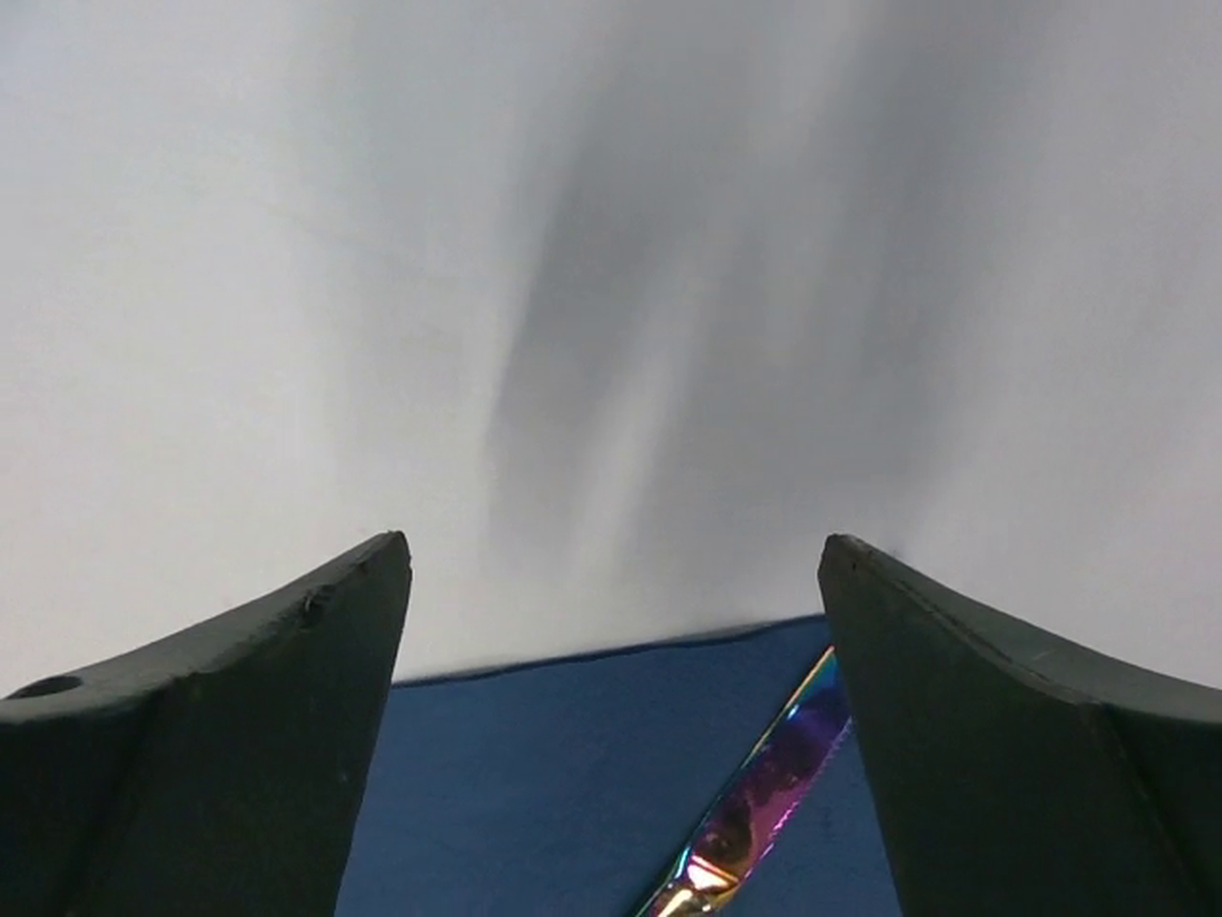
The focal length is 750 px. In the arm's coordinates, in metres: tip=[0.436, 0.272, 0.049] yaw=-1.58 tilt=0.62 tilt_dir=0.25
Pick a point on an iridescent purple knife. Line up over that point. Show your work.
Iridescent purple knife: pixel (739, 826)
Going straight down, the gripper lands at: (640, 496)
Gap right in the image ≈ 0.027 m
Gap up in the image ≈ -0.096 m
Image right, in the arm's axes = (cos(yaw), sin(yaw)) = (cos(-1.58), sin(-1.58)) = (-0.009, -1.000)
Image up, in the arm's axes = (-sin(yaw), cos(yaw)) = (1.000, -0.009)
Move = gap right × image right + gap up × image up = 0.027 × (-0.009, -1.000) + (-0.096) × (1.000, -0.009) = (-0.096, -0.026) m
Target = tip + move = (0.436, 0.272) + (-0.096, -0.026) = (0.340, 0.246) m
Length of the move = √((-0.096)² + (-0.026)²) = 0.099 m
Lined up before the move (within 0.02 m)? 0.099 ≥ 0.02, so no
